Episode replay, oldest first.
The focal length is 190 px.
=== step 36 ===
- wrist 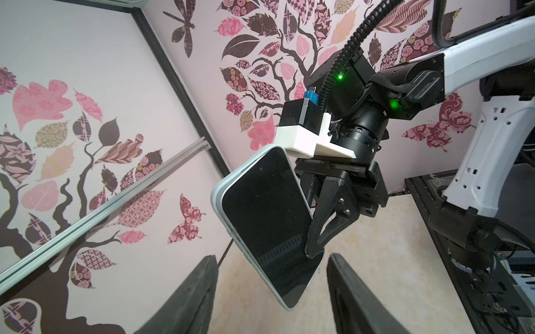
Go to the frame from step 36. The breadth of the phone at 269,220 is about 7.7 centimeters.
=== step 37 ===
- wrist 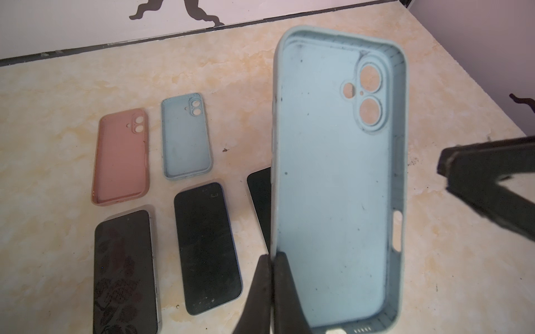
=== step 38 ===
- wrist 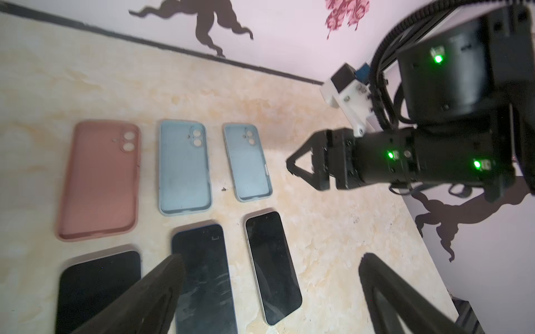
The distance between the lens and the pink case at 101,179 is 24.5 centimeters.
